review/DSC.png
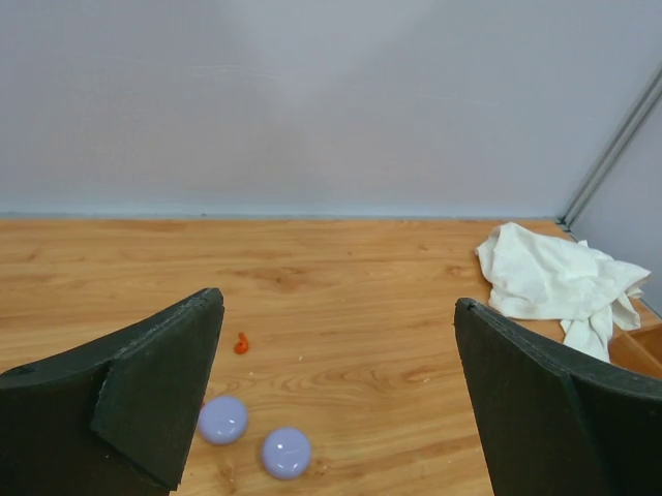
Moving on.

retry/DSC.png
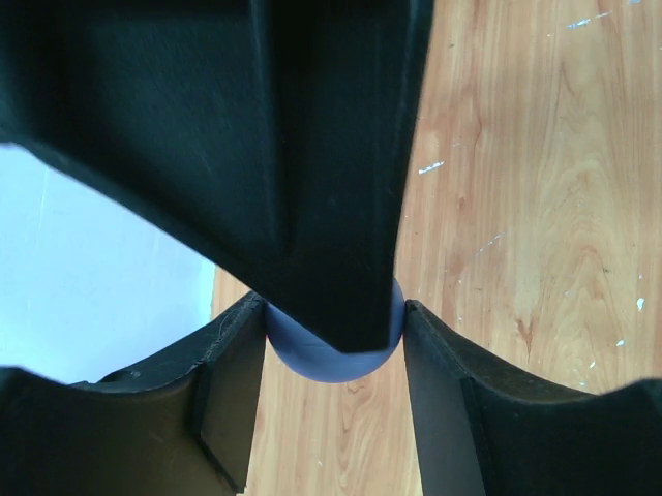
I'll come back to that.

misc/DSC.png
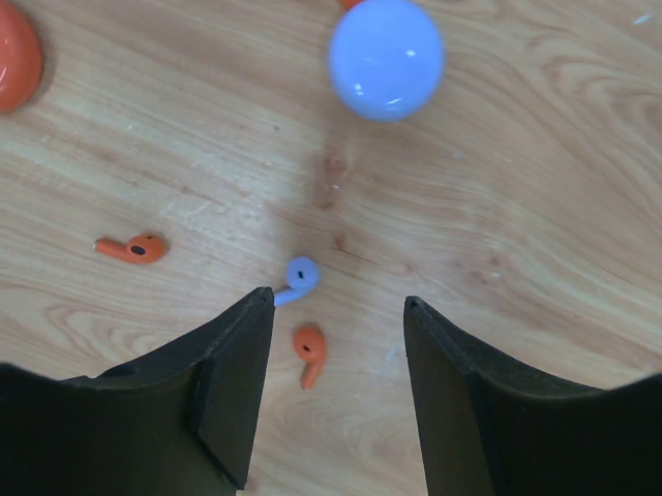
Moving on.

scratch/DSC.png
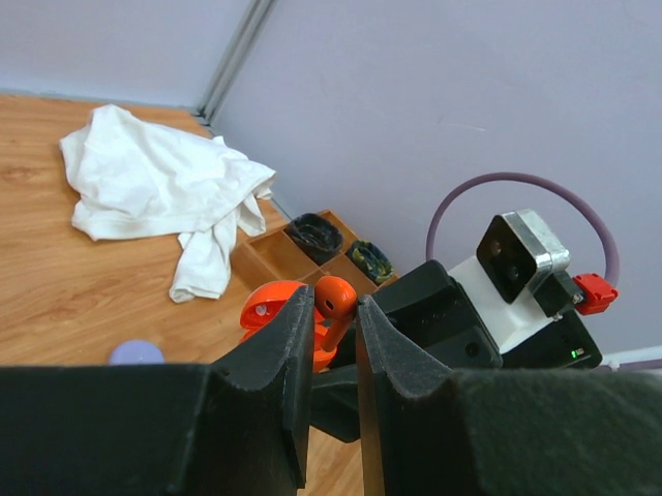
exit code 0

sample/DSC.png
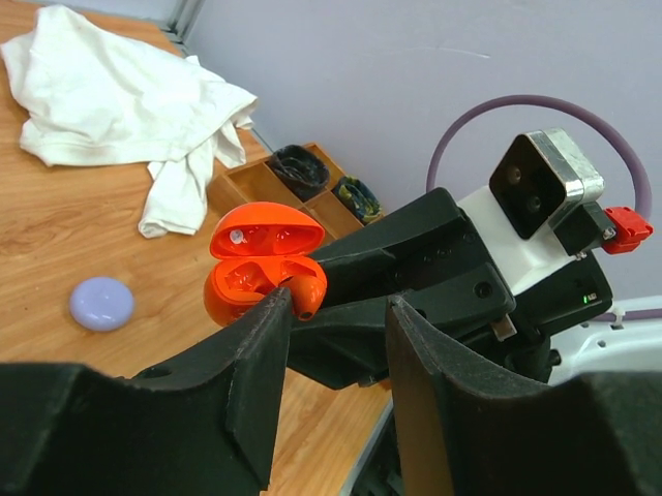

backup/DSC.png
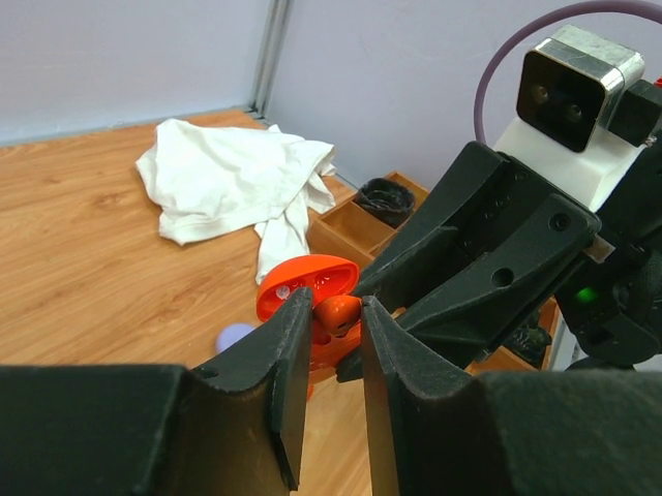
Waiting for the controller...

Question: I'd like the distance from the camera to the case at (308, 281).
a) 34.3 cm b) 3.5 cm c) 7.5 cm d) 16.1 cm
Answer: d)

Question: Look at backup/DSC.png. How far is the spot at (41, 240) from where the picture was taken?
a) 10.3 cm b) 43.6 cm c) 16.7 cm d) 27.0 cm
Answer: b)

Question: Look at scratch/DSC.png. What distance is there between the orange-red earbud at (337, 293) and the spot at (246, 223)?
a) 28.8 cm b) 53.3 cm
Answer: b)

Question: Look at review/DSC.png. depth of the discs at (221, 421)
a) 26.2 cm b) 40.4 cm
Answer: b)

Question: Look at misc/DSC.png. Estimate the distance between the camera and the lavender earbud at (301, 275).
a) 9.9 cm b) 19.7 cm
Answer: b)

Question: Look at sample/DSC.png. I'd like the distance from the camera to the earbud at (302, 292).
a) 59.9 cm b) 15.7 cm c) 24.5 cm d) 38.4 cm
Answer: b)

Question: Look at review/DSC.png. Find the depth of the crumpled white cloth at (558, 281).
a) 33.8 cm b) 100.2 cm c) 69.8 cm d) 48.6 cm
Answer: c)

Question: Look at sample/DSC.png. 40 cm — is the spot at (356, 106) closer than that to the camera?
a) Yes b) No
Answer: b)

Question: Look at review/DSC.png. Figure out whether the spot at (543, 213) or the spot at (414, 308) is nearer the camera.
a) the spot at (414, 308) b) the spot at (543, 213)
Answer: a)

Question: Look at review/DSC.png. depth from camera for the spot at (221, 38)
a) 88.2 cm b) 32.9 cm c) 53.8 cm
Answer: c)

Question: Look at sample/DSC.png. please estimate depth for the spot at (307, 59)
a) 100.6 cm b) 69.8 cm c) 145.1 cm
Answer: b)

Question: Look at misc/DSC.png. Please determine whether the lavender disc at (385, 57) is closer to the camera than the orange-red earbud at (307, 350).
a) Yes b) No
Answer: a)

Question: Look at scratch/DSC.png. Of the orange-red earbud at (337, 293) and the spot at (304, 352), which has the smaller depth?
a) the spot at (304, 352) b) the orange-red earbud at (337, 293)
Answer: a)

